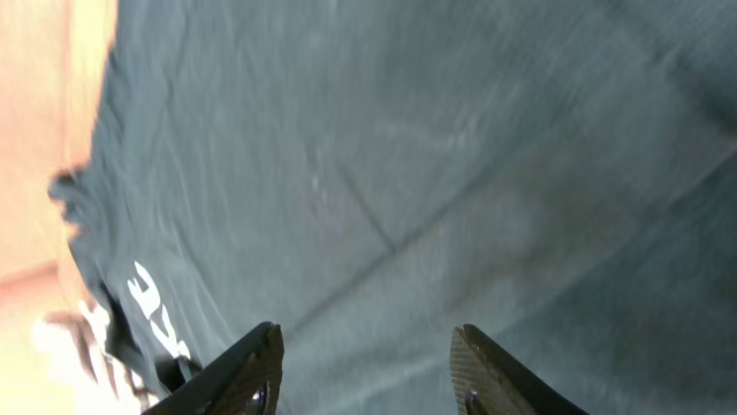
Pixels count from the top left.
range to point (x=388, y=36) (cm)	15.6
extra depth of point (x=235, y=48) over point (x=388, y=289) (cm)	2.9
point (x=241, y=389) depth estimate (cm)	6.8
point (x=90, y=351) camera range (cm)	59.2
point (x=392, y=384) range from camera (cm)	21.2
